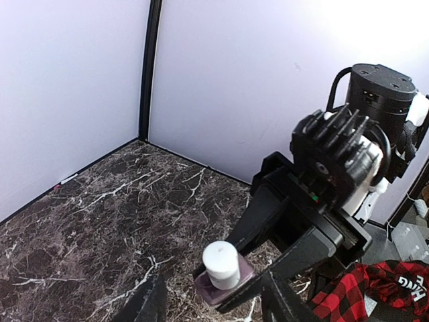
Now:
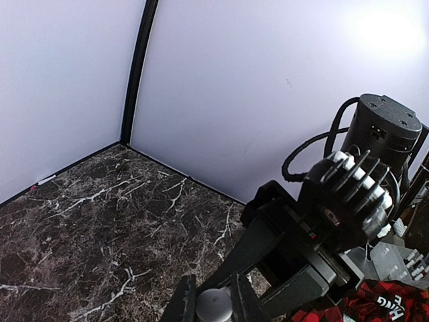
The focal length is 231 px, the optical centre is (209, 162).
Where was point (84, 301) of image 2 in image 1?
[108, 290]
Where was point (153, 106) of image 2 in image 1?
[167, 101]
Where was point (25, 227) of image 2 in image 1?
[50, 224]
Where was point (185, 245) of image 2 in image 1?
[206, 231]
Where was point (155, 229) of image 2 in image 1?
[176, 218]
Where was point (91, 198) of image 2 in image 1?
[113, 193]
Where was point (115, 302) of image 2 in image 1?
[139, 289]
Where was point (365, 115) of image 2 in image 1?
[357, 82]
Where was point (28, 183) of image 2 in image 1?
[51, 183]
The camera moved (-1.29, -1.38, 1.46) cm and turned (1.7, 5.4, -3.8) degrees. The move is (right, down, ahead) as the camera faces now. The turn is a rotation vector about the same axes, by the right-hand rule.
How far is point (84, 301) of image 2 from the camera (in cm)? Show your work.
In image 1: (108, 290)
Lens distortion: too large to triangulate
Estimated depth ~ 32.6 cm
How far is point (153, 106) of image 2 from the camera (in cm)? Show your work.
In image 1: (167, 101)
Lens distortion: small
With the camera's turn undone = (167, 101) rotated by (-1.7, -5.4, 3.8) degrees = (148, 104)
Shift in x = 148 - 153 = -5 px, too small to triangulate
Estimated depth ~ 81.0 cm
